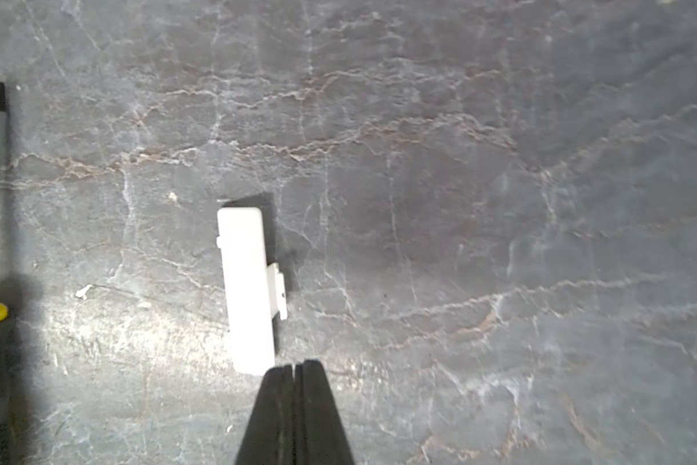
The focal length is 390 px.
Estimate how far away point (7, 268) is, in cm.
14.1
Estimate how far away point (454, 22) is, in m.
0.13
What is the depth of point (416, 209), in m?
0.14
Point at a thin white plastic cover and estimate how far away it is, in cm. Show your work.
Location: (253, 282)
Opposite edges: (225, 293), (283, 286)
Size in the image = sqrt((283 - 225)**2 + (293 - 286)**2) = 58 px
Actual size ~ 2.1 cm
Distance from the camera = focal length * actual size / size in the image = 390 * 2.1 / 58 = 14.1 cm
